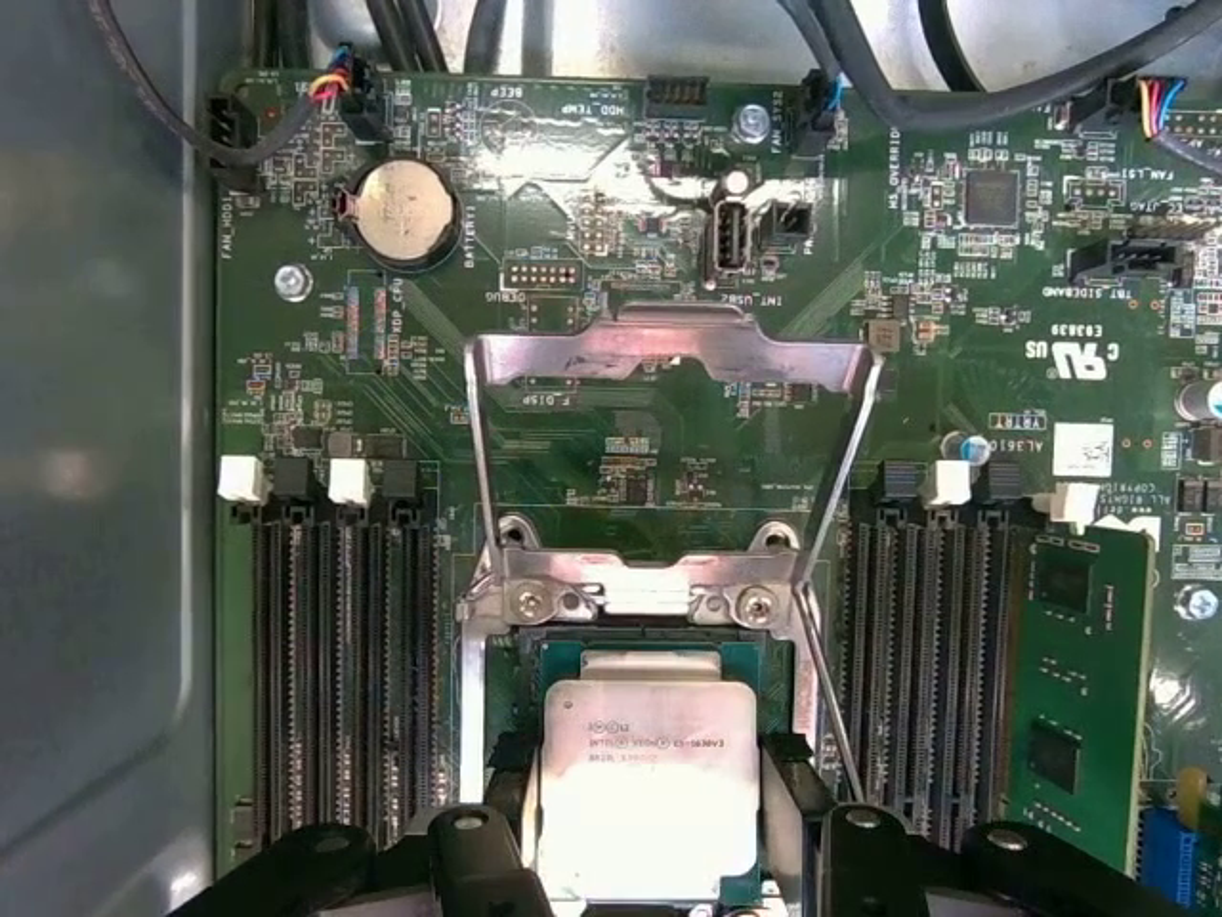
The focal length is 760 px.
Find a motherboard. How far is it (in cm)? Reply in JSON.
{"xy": [1016, 568], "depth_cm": 15.5}
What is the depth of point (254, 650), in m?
0.158
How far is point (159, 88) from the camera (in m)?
0.139
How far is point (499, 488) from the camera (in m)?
0.159
